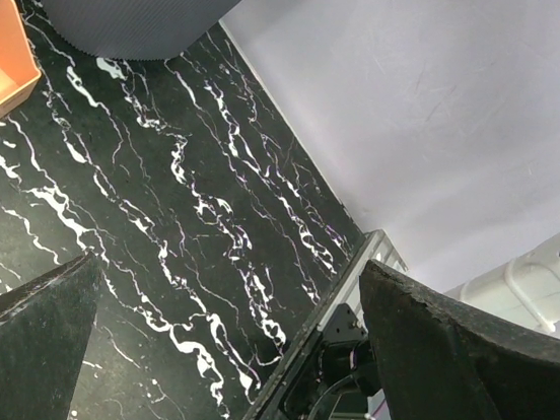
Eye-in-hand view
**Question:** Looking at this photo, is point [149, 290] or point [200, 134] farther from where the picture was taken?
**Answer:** point [200, 134]

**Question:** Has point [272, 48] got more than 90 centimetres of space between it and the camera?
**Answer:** no

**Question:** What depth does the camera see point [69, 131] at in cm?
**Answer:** 43.9 centimetres

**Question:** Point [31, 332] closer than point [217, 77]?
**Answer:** yes

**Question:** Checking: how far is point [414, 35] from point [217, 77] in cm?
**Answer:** 27.2 centimetres

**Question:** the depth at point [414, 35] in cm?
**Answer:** 59.8 centimetres

